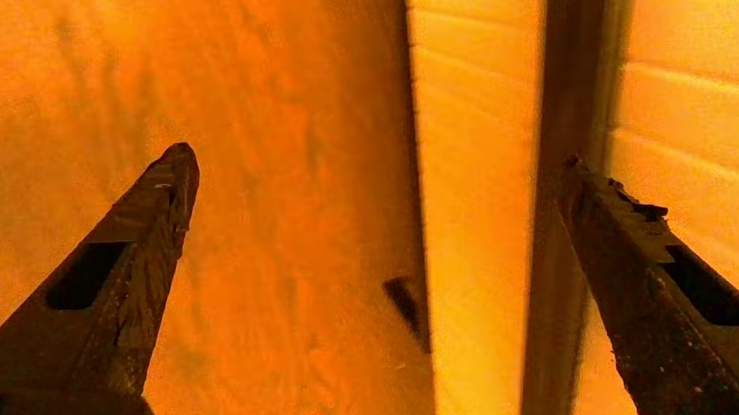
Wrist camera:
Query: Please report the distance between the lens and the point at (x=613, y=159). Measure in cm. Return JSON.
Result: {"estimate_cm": 15.9}
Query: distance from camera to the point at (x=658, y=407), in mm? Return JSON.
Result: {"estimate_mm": 82}
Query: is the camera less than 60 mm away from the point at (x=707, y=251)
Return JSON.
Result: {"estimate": false}
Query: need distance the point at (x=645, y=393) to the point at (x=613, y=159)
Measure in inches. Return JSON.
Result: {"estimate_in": 3.7}
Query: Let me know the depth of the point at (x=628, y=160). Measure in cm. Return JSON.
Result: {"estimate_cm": 15.4}
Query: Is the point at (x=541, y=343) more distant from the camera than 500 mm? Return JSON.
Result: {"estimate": false}
